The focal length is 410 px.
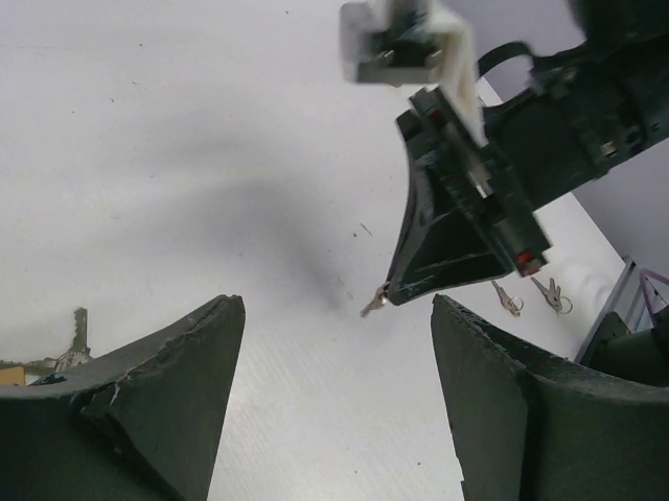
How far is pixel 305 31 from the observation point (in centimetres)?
47.2

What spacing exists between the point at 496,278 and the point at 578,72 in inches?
4.50

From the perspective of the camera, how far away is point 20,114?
0.250 meters

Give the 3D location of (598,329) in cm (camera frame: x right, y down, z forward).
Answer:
(32.9, 9.3, 50.7)

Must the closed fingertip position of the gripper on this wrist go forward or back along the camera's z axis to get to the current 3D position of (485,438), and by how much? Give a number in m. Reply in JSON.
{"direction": "back", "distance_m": 0.056}

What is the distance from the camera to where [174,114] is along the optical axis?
1.033 ft

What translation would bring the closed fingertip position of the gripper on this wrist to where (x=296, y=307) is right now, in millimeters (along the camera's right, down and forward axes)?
(-28, 20, 143)

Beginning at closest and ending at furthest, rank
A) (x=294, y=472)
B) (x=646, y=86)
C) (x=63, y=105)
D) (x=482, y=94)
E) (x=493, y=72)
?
(x=646, y=86) < (x=294, y=472) < (x=63, y=105) < (x=482, y=94) < (x=493, y=72)

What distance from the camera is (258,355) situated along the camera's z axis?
10.24 inches

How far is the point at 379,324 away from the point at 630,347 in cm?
31.8

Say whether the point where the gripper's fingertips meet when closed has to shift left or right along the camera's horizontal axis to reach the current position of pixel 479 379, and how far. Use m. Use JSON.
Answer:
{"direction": "right", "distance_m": 0.034}

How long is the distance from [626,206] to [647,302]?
16.2 centimetres

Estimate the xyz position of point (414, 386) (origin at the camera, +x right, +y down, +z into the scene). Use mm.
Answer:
(61, 102, 315)

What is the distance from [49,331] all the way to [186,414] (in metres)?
0.155

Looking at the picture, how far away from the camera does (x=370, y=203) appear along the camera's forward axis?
0.390m

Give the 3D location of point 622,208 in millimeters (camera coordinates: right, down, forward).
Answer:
(487, -79, 687)

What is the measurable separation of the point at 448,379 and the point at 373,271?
0.226m

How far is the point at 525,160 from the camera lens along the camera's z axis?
7.68 inches

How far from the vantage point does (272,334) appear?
0.272m

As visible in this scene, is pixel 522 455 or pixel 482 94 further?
pixel 482 94

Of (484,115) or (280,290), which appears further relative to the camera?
(280,290)

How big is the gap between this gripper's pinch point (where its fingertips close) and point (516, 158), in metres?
0.118

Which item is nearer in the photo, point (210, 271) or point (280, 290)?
point (210, 271)

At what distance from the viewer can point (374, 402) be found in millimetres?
289

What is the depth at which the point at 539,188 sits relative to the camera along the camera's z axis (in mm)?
198

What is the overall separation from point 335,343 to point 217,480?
0.379 ft

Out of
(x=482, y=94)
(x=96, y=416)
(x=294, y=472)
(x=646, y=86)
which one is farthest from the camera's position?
(x=482, y=94)
